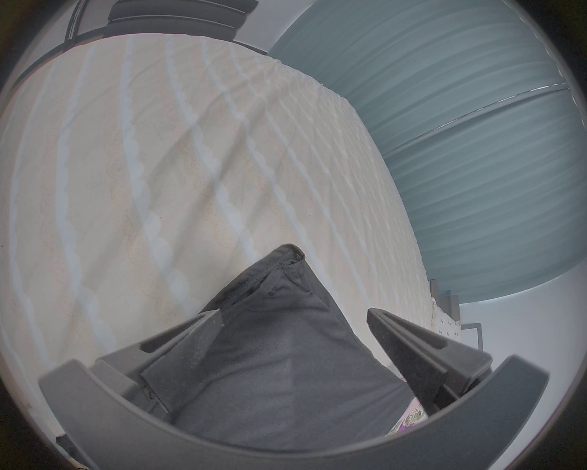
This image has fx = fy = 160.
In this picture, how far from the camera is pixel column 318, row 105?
41.2 cm
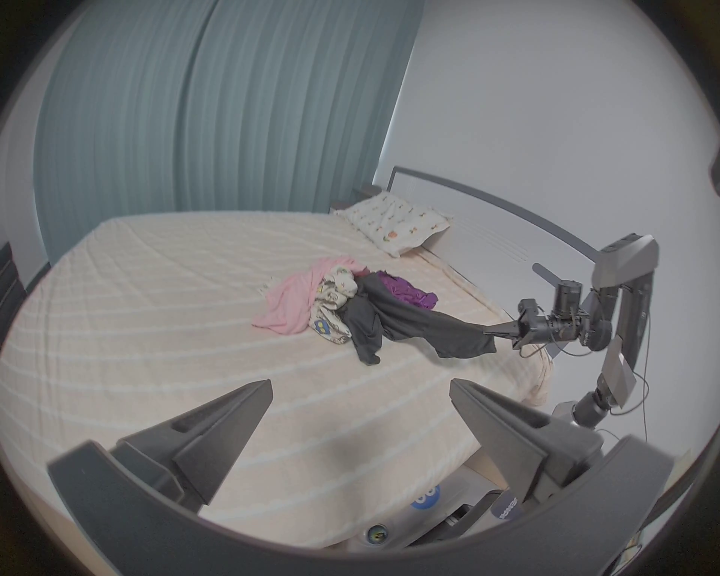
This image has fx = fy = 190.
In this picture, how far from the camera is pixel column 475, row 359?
51.2 cm
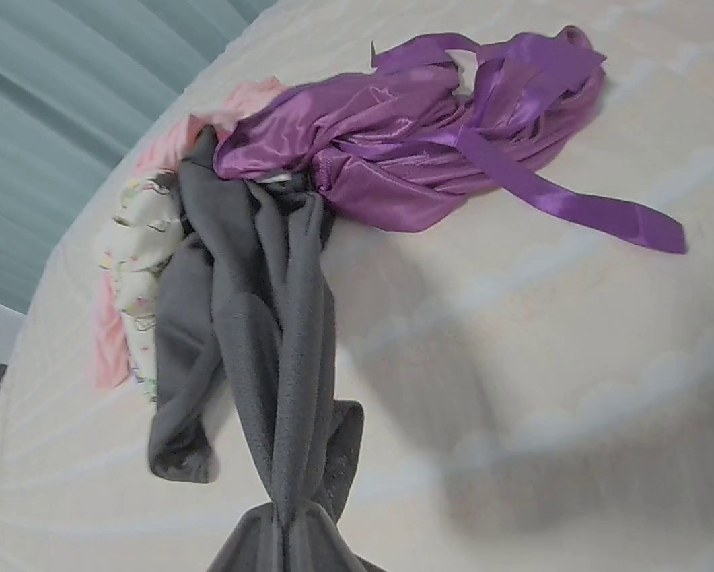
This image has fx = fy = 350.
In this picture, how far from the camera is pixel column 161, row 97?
124.3 cm
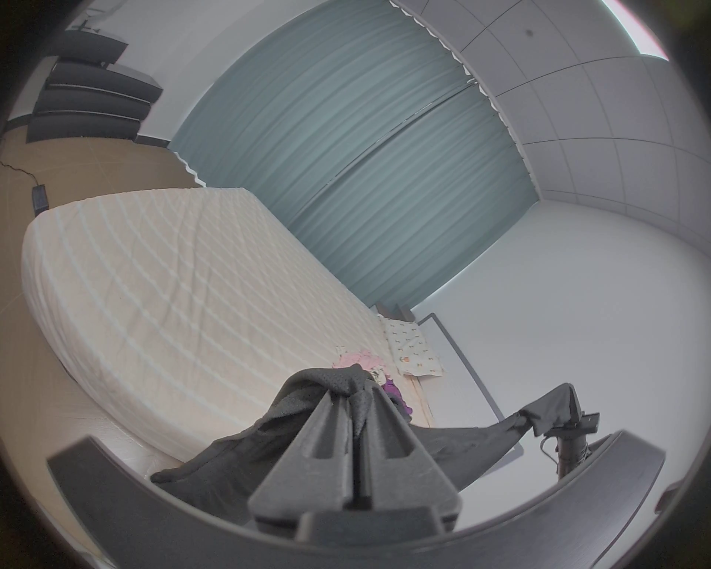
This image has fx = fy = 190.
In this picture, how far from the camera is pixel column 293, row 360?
63.5 cm
